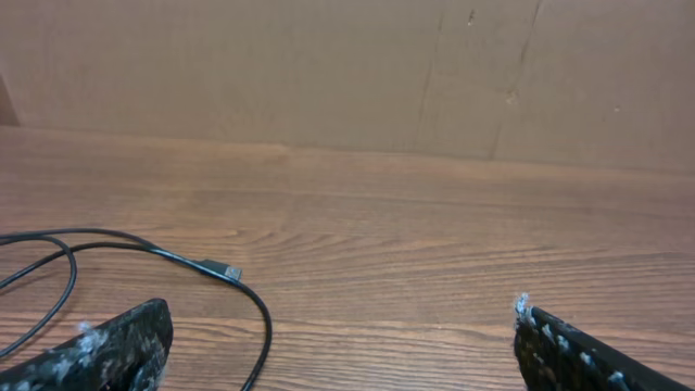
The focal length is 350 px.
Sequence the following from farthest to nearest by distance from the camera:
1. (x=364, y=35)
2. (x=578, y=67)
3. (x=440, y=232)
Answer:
(x=578, y=67)
(x=364, y=35)
(x=440, y=232)

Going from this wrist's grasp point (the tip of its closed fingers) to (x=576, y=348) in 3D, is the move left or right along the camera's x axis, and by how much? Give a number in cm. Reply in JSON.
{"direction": "right", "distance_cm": 4.8}

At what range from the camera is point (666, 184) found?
24.16 inches

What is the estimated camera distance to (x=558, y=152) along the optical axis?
0.647 meters

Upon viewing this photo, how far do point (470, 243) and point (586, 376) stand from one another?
0.360 meters

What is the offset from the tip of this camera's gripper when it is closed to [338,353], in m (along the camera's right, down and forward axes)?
(-0.007, 0.089, 0.180)

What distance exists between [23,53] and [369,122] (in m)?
0.546

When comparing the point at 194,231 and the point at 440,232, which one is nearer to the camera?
the point at 194,231

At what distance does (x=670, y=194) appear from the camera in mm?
576

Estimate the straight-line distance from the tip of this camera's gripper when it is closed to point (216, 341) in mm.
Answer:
221

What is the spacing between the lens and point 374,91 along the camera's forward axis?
582 millimetres

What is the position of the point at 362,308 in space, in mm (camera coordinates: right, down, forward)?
(12, 101, 316)

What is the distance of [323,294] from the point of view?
1.069 ft

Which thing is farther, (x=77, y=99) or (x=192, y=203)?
(x=77, y=99)

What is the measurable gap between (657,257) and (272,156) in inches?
21.06

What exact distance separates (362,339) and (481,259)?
0.582 ft

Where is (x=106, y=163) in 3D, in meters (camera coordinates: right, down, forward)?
(-0.348, -0.047, 0.504)

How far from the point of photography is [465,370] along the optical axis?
27.2 cm

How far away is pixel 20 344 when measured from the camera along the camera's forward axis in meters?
0.258

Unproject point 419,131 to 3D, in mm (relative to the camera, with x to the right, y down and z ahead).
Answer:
(124, -112, 618)

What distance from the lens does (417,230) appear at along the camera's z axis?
427 millimetres

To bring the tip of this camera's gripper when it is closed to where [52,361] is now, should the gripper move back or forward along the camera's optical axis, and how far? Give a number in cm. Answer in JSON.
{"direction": "back", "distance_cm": 3.5}

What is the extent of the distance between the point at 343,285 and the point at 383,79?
1.198 ft

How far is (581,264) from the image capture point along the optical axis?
1.309ft

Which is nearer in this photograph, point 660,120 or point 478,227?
point 478,227

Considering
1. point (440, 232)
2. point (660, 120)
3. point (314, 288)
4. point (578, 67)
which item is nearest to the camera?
point (314, 288)

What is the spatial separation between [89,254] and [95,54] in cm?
36.5
